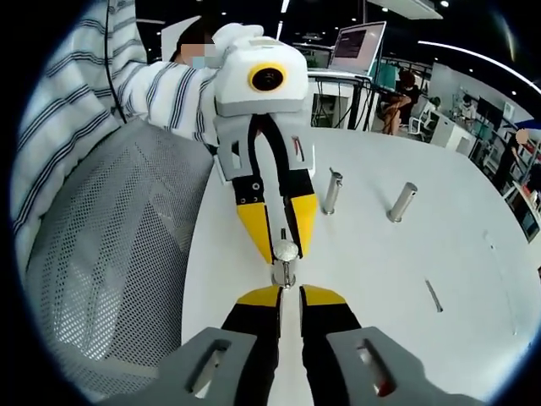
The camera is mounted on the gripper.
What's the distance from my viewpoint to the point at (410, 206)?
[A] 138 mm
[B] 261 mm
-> [B] 261 mm
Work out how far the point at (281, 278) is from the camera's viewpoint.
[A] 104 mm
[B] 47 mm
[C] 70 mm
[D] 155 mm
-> [D] 155 mm
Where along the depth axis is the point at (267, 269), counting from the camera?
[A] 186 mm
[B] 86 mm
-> [A] 186 mm
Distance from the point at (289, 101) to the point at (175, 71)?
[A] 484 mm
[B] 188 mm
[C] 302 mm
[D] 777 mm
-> [B] 188 mm
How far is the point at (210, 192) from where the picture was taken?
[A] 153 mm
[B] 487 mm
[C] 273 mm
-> [C] 273 mm
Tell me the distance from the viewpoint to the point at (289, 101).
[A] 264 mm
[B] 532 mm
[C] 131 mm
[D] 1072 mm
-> [C] 131 mm
